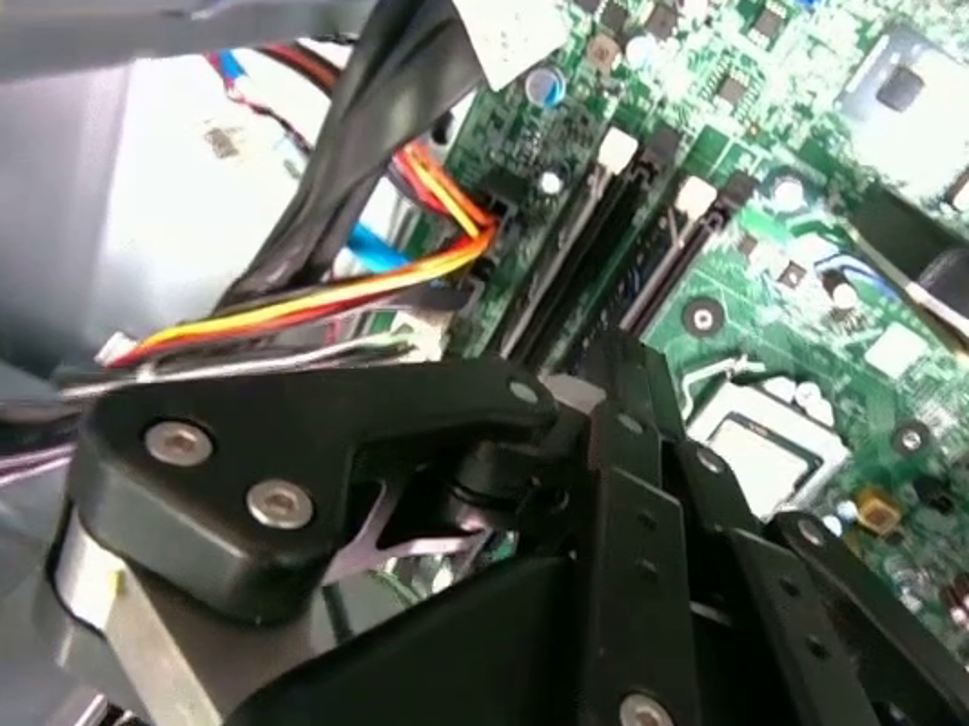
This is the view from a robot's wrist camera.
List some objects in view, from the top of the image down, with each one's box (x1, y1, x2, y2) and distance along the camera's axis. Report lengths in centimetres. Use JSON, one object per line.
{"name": "black square chip", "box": [599, 0, 630, 34], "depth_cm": 16.2}
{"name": "black square chip", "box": [646, 2, 679, 40], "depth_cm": 16.1}
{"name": "black square chip", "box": [753, 7, 784, 42], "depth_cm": 16.1}
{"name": "black square chip", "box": [876, 65, 925, 113], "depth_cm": 16.6}
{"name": "black square chip", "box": [717, 74, 748, 107], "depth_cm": 16.9}
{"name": "black RAM slot", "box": [503, 151, 664, 368], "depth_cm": 18.7}
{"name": "black RAM slot", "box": [557, 174, 757, 374], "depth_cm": 17.7}

